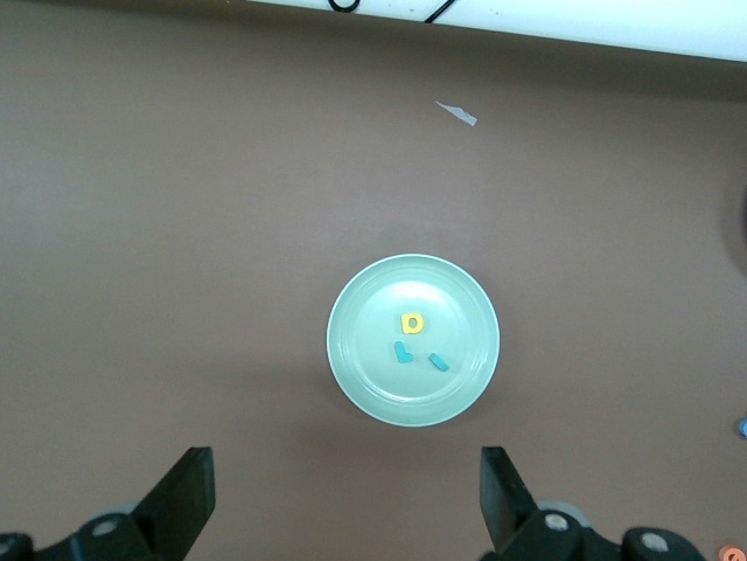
Prompt: Any idea how wide the pale mint-green round plate is?
A) 19.8 centimetres
B) 29.2 centimetres
Response: A

Prompt: Estimate how far from the lens the pale mint-green round plate is.
A) 89.6 centimetres
B) 53.6 centimetres
Response: B

